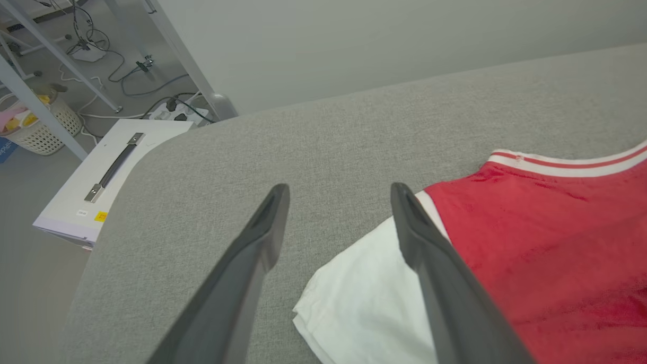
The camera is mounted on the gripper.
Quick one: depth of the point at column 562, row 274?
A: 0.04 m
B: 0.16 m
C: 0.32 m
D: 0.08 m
B
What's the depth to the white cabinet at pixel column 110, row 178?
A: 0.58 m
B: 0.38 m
A
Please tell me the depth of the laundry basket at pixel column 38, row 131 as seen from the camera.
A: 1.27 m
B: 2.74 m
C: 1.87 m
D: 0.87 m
D
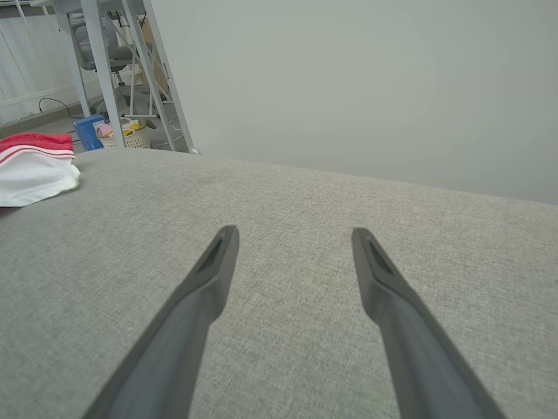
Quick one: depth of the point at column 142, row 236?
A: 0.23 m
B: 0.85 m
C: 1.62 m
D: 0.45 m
A
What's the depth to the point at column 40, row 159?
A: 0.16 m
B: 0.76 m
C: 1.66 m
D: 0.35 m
D
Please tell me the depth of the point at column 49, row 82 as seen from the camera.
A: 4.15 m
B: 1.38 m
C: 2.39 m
C
